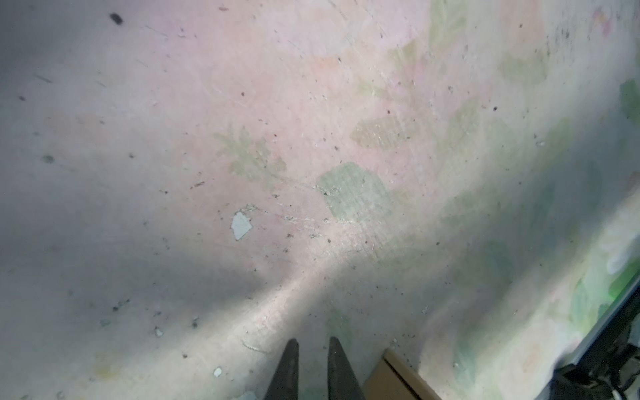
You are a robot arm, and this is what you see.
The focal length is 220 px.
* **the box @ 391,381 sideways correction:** Right by 5.0 cm.
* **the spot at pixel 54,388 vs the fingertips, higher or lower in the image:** Lower.
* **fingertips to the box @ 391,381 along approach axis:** 1.9 cm.
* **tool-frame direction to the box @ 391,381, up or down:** Down.
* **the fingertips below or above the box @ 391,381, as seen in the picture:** Above.
